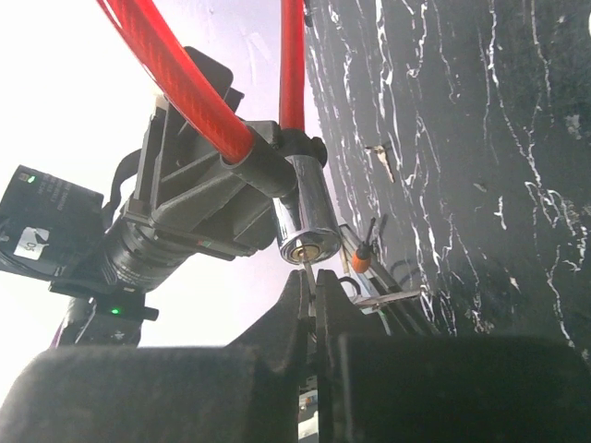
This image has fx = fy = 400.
What's the depth of the thin metal key at (308, 273) in this frame?
Answer: About 5.2 inches from the camera.
Is the chrome cylinder at (305, 221) less than 10 inches away from where the picture was taken? Reply YES or NO.
Answer: YES.
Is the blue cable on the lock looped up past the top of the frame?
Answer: The cable is red, not blue, though it does run out of the top of the frame.
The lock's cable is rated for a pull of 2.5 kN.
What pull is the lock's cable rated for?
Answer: 2.5 kN
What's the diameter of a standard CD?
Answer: 120 mm
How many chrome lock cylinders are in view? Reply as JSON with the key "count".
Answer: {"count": 1}
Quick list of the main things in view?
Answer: Cable lock, key, gripper fingers, robot arm, dark streaked surface
